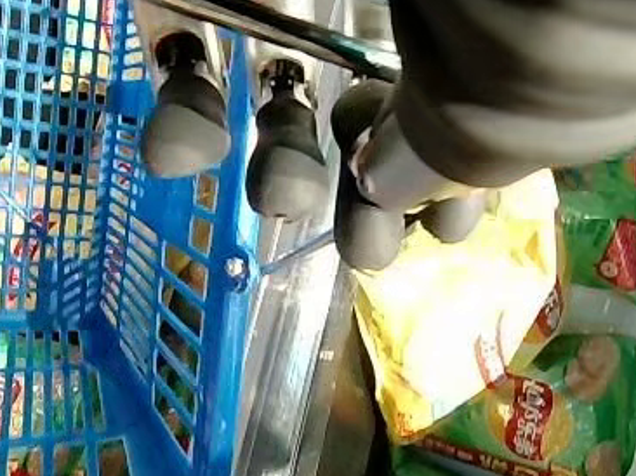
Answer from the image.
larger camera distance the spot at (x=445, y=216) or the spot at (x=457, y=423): The spot at (x=457, y=423).
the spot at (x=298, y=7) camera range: 11 centimetres.
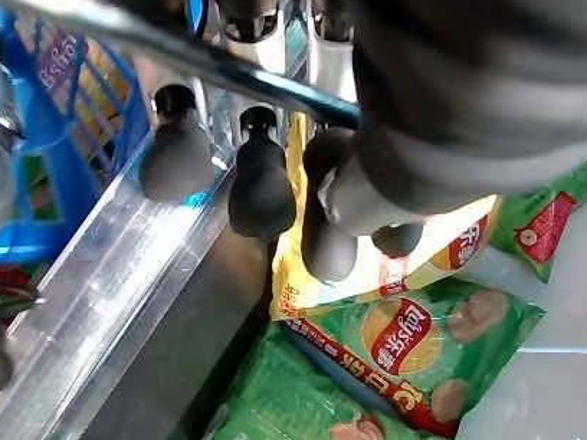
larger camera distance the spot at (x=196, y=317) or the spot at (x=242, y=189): The spot at (x=196, y=317).
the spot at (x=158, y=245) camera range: 24 centimetres.
